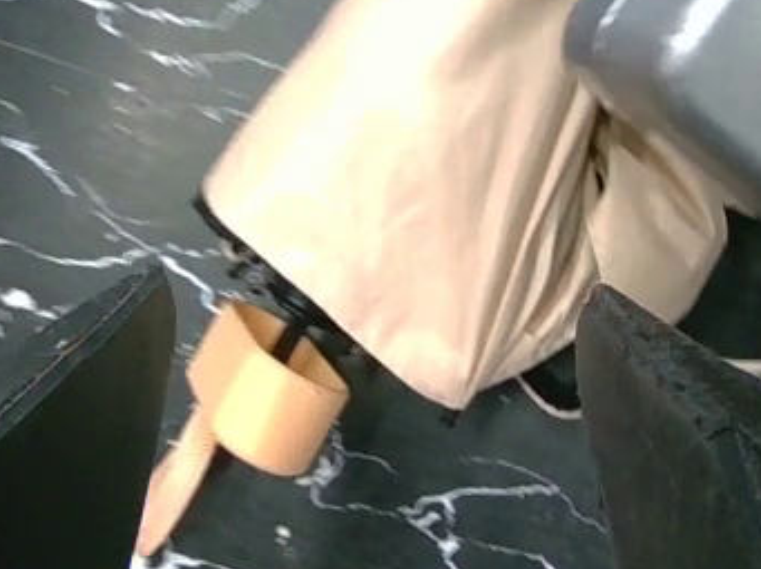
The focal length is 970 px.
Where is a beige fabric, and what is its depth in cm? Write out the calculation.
Position in the image: (402, 181)
Edge pixels: (331, 10), (711, 269)
Apparent span = sqrt((711 - 331)^2 + (269 - 10)^2) = 460 px
Real span: about 10.2 cm
Depth = focal length * real span / apparent span = 970 * 10.2 / 460 = 21.5 cm
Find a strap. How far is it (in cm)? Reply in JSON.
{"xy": [271, 402], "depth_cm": 22.0}
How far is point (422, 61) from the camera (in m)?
0.201
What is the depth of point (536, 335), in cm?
21.0
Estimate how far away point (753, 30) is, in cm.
8.7
